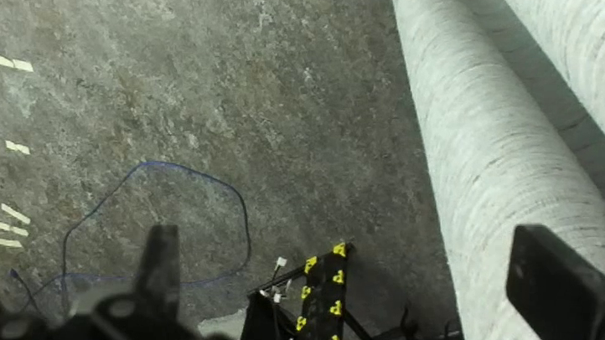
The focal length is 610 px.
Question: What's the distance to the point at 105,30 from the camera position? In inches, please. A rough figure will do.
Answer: roughly 56 in

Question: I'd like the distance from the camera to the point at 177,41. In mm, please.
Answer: roughly 1421 mm

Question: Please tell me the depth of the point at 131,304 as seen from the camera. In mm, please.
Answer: roughly 114 mm

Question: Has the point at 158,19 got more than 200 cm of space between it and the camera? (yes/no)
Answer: no

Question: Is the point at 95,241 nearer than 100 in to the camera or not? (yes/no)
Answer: yes

